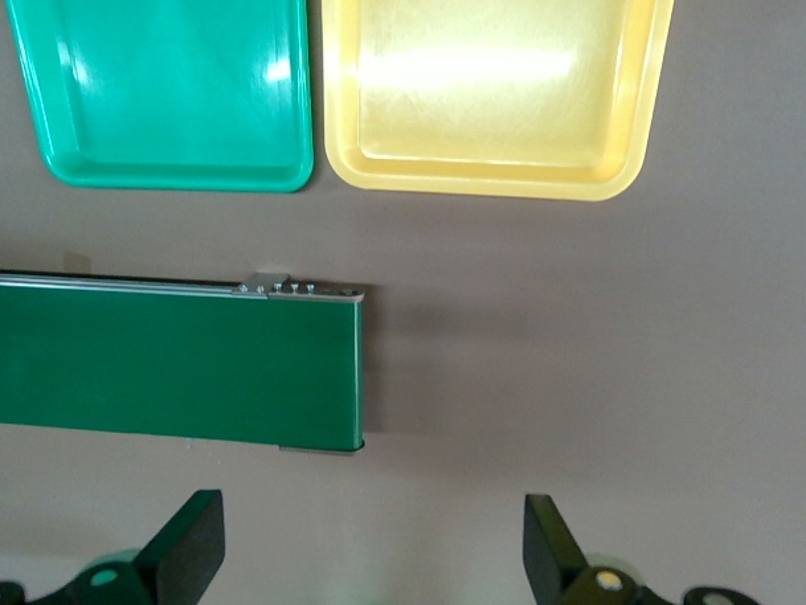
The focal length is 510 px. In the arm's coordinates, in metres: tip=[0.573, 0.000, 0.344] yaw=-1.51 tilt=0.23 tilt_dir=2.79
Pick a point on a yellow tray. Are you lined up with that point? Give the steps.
Yellow tray: pixel (510, 98)
Spot straight below the gripper: (430, 266)
Error right in the image ≈ 0.068 m
Error up in the image ≈ 0.146 m
Image right, in the arm's axes = (cos(yaw), sin(yaw)) = (cos(-1.51), sin(-1.51)) = (0.061, -0.998)
Image up, in the arm's axes = (-sin(yaw), cos(yaw)) = (0.998, 0.061)
Move = error right × image right + error up × image up = 0.068 × (0.061, -0.998) + 0.146 × (0.998, 0.061) = (0.150, -0.059) m
New position = tip + move = (0.573, 0.000) + (0.150, -0.059) = (0.723, -0.059) m
Length of the move = √(0.150² + (-0.059)²) = 0.161 m
Lined up (within 0.02 m)? 0.161 ≥ 0.02, so no
